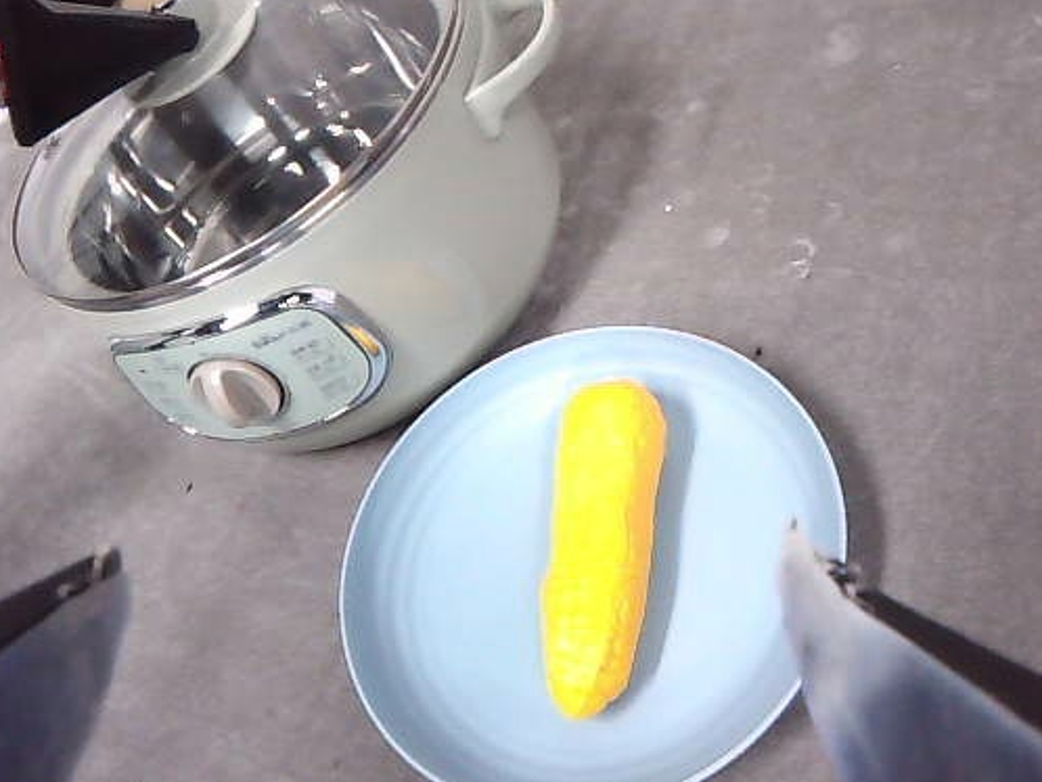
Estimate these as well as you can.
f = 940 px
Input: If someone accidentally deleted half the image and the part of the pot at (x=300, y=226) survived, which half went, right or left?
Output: right
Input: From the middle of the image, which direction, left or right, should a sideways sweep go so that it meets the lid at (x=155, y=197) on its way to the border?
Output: left
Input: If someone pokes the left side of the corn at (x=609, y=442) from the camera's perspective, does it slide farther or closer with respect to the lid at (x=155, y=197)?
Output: farther
